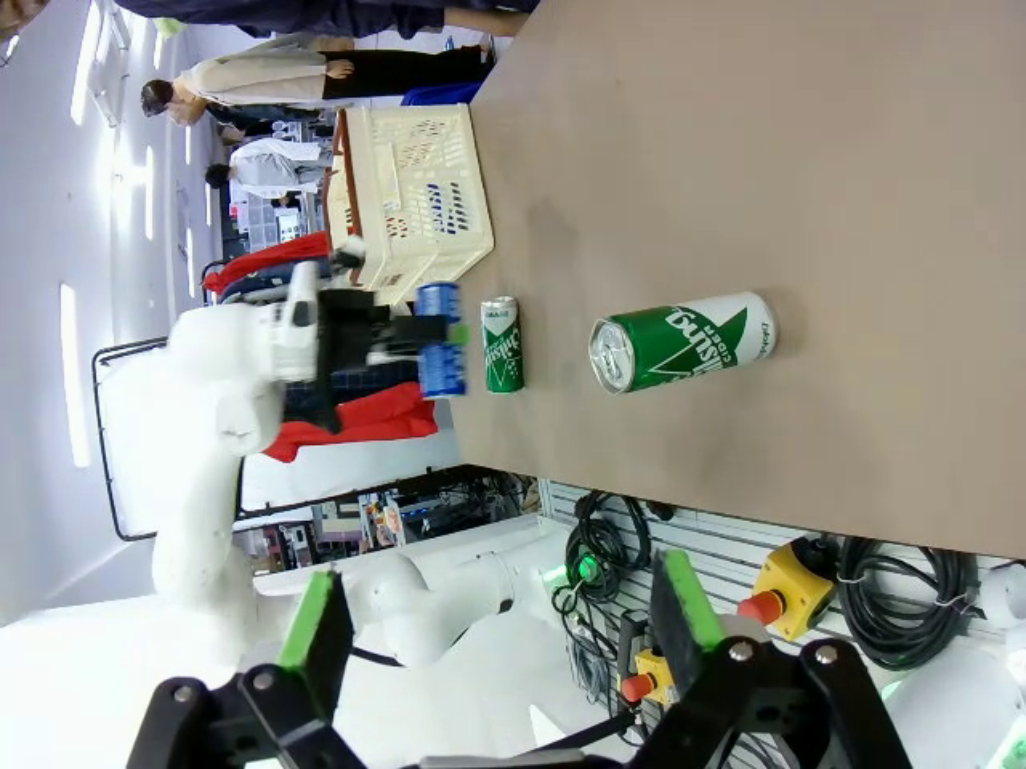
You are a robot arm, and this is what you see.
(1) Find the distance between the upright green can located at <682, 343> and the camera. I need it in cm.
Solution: 35.5 cm.
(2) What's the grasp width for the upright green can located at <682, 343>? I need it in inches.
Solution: 1.9 in.
